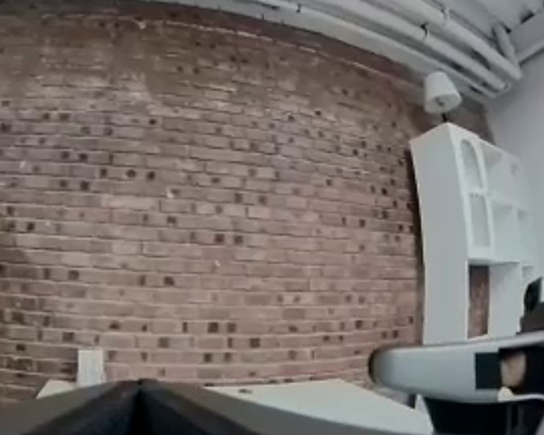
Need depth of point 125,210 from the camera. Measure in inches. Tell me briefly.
Point 125,210 appears at a camera distance of 40.7in.

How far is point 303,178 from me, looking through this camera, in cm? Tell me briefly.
In camera coordinates, point 303,178 has a depth of 144.5cm.

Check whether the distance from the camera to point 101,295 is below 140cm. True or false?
true

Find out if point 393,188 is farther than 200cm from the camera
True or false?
false

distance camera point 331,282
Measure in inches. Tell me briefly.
The range from the camera to point 331,282 is 55.8in.

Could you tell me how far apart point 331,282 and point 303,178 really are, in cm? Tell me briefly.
Straight-line distance, point 331,282 to point 303,178: 47.5cm.

